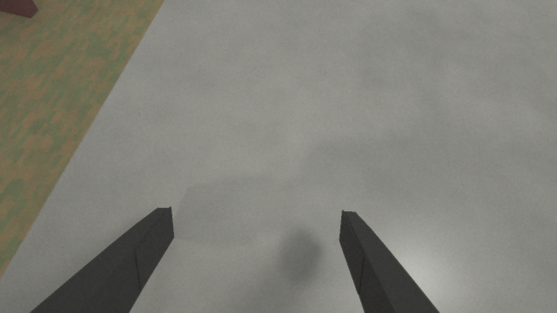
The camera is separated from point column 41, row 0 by 1006mm.
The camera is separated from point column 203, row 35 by 189mm.
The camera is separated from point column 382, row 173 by 159mm.
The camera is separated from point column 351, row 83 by 188mm.
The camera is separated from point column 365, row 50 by 205mm.
